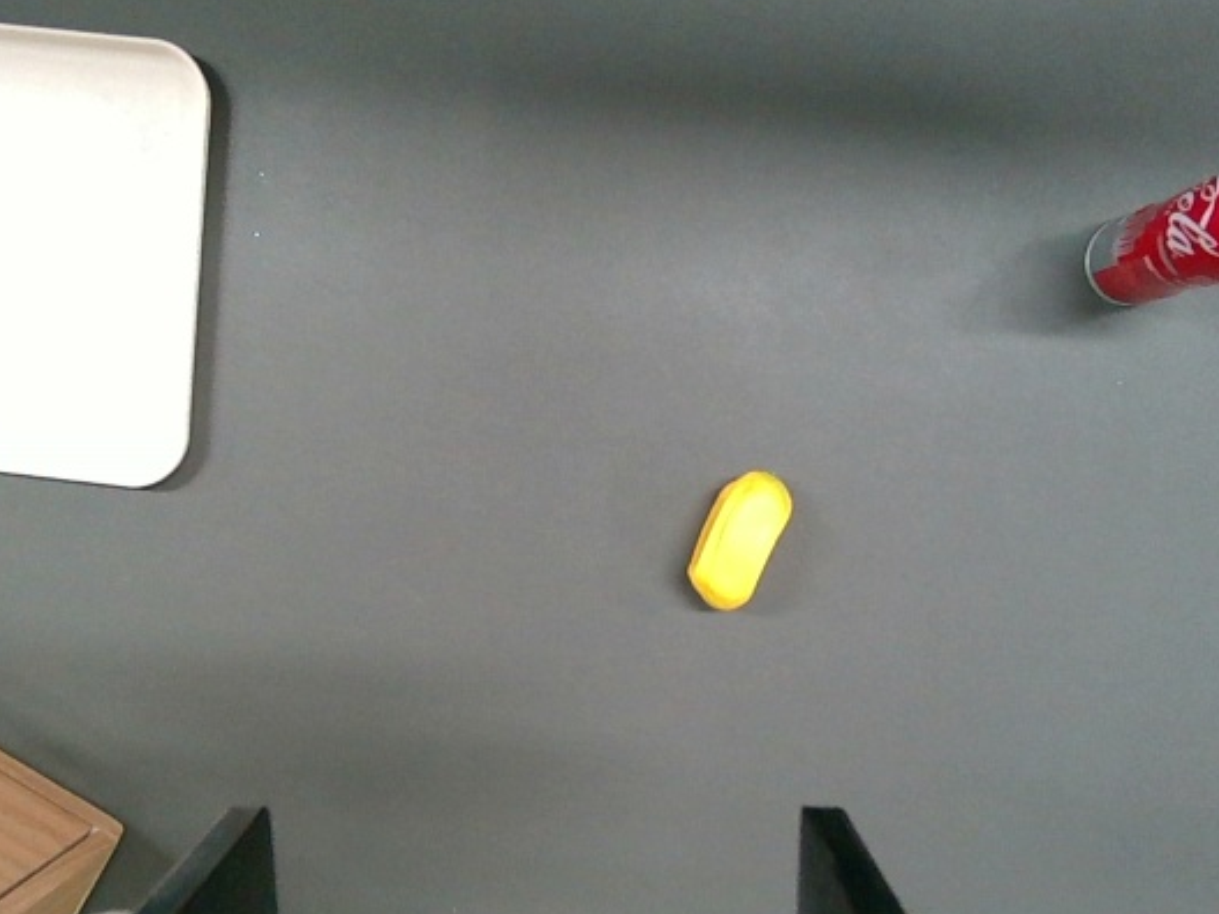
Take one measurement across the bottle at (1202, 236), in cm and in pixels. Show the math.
Physical size ≈ 4.6 cm
Edges: (1191, 189), (1214, 284)
Apparent size = √((1214 - 1191)² + (284 - 189)²) = 98 px
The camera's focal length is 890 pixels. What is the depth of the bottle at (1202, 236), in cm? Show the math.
Distance from the camera = focal length × physical size / apparent size = 890 × 4.6 / 98 = 41.8 cm
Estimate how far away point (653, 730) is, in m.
0.56
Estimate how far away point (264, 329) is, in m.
0.54
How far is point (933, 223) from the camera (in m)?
0.52
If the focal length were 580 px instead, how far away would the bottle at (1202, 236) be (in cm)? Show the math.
Distance from the camera = focal length × physical size / apparent size = 580 × 4.6 / 98 = 27.2 cm
